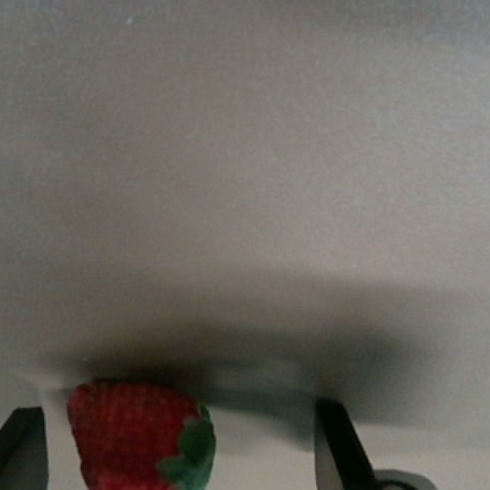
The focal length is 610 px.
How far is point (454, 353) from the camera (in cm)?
13.7
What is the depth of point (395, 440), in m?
0.16
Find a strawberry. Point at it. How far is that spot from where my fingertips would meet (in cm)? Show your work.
Where the fingertips would meet: pixel (180, 429), depth ≈ 16.4 cm
Strawberry: pixel (144, 437), depth ≈ 13.5 cm
Ahead = object depth − fingertip depth = 13.5 − 16.4 = -2.9 cm
Right of the fingertips ≈ -0.6 cm
Down from the fingertips ≈ -0.9 cm
Distance = √(ahead² + right² + down²) = √((-2.9)² + (-0.6)² + (-0.9)²) = 3.1 cm
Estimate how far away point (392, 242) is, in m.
0.12
